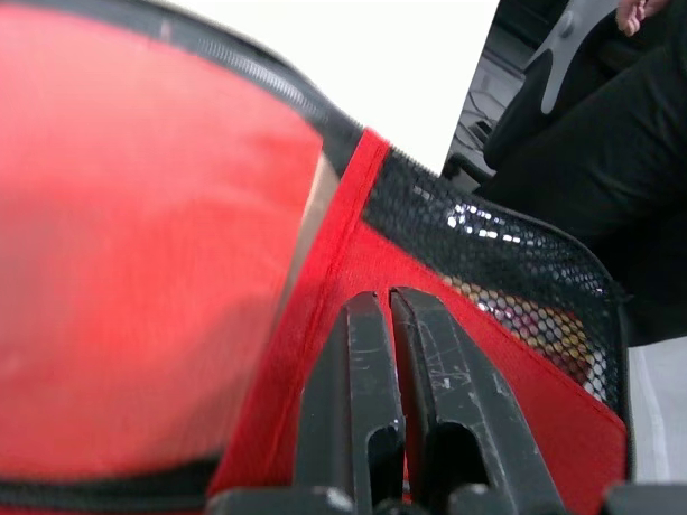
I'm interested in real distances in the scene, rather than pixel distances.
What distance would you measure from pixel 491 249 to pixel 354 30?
0.603 ft

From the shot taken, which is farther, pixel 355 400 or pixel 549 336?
pixel 549 336

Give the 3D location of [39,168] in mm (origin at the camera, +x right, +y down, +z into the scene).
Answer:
(-90, -26, 128)

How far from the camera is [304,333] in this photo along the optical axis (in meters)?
0.114

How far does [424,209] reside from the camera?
6.27 inches

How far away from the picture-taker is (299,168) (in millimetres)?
143

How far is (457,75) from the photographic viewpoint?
0.966ft

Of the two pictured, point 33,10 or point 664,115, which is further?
point 664,115

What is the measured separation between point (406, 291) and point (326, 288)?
35 millimetres

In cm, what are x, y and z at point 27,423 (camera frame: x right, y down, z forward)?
(-6.8, 3.6, 9.3)

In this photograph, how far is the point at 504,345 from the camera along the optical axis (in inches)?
5.76

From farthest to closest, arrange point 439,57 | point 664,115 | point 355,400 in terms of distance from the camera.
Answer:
point 664,115
point 439,57
point 355,400

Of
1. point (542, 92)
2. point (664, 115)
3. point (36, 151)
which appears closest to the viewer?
point (36, 151)

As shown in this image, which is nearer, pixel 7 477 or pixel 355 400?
pixel 355 400

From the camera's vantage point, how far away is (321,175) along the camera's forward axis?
145 millimetres

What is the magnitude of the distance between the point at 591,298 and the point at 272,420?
13.4 cm

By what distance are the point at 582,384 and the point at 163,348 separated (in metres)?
0.134

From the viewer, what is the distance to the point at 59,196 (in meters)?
0.125

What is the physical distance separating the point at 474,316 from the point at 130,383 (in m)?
0.105

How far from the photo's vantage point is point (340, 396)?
0.066 m

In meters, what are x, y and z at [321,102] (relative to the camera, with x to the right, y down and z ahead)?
(-0.009, -0.061, 0.172)

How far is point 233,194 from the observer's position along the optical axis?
131 millimetres
